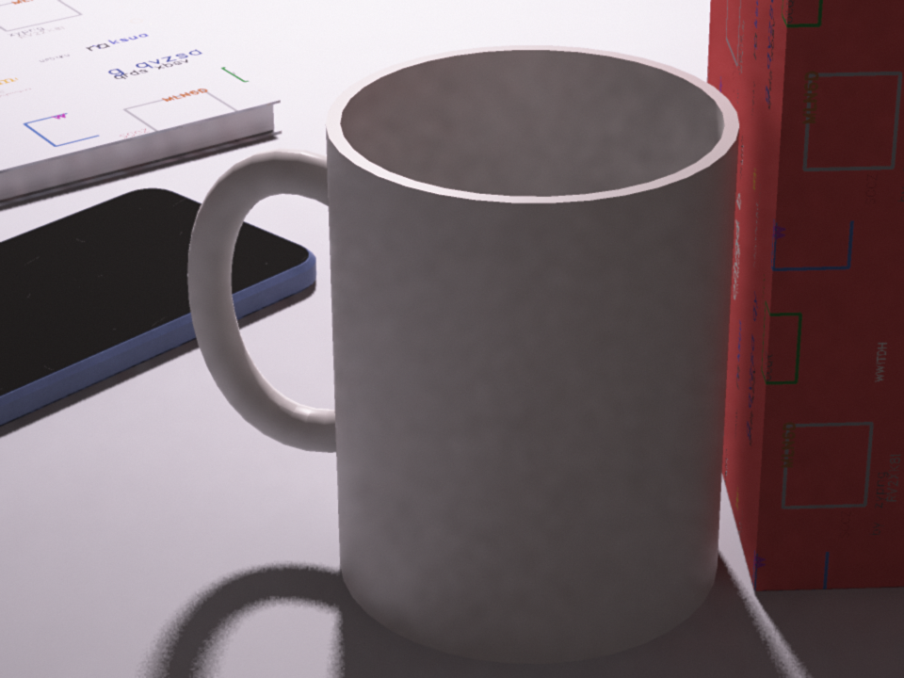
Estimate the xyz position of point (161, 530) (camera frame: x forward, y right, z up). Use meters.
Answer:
(0.577, -0.068, -0.045)

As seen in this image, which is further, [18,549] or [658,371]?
[18,549]

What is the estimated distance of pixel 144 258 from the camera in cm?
68.8

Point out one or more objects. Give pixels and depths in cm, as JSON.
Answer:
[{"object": "mug", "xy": [509, 343], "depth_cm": 49.3}]

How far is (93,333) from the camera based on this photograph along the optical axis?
0.647 metres

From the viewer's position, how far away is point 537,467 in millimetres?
506

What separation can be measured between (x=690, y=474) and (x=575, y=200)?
7.6cm

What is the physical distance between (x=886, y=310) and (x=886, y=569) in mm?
65

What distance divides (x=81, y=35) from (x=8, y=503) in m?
0.286

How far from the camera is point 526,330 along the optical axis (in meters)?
0.491

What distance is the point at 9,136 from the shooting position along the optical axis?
758mm

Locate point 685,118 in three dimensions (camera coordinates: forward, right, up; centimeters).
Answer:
(53.9, 5.1, 4.8)

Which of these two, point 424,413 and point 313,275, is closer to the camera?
point 424,413

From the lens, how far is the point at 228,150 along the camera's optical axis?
0.776m

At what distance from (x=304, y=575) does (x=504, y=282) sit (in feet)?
0.348

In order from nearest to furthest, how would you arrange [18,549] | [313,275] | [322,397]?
[18,549], [322,397], [313,275]

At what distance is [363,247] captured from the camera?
0.502m

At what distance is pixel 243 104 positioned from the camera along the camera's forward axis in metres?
0.779
